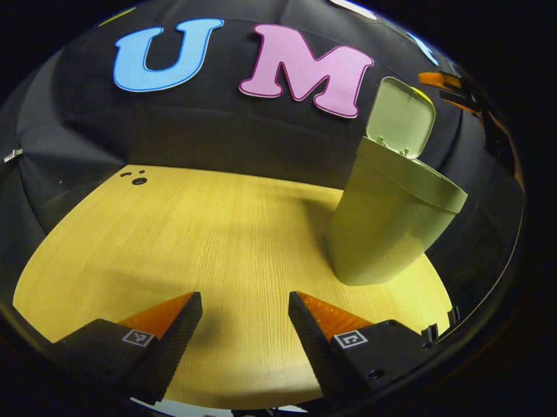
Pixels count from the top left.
How far does the spot at pixel (282, 127) lie from the point of view of this shot? 49.3cm
Determine the distance from the spot at pixel (130, 157) to the spot at pixel (308, 140). 62.2cm
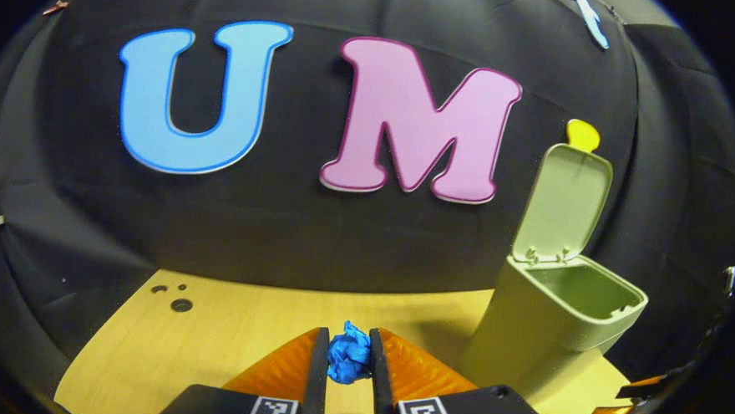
How far does the spot at pixel (387, 128) lie from the point of view of this shot? 44.0cm
Determine the distance from the spot at pixel (160, 170) to the spot at pixel (129, 211). 15.9cm
